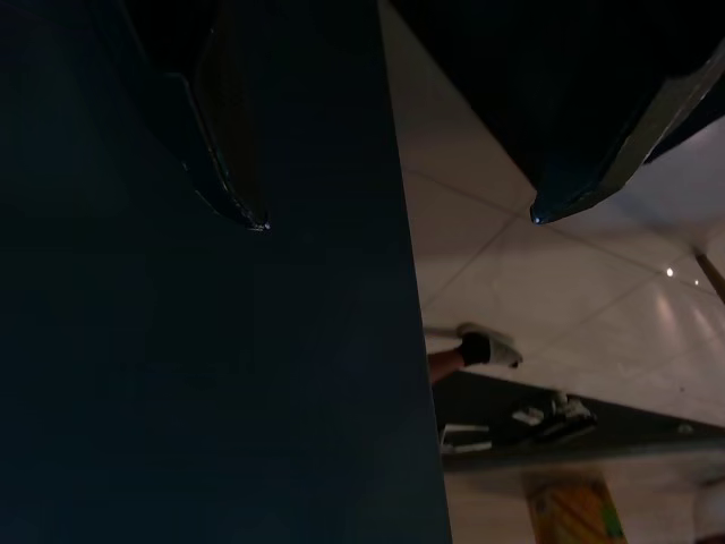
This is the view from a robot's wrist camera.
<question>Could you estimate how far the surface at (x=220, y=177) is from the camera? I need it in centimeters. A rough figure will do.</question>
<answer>Depth: 8 cm.</answer>
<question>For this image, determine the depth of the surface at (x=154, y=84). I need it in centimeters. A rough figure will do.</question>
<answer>7 cm from the camera.</answer>
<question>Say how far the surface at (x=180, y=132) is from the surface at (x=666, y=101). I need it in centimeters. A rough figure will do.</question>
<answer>Around 8 cm, point to point.</answer>
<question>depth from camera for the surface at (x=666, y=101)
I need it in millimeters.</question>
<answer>Depth: 68 mm.</answer>
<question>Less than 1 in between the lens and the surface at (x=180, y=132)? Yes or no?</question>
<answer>No</answer>
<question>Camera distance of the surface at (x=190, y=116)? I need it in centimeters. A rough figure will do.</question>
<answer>Roughly 7 cm.</answer>
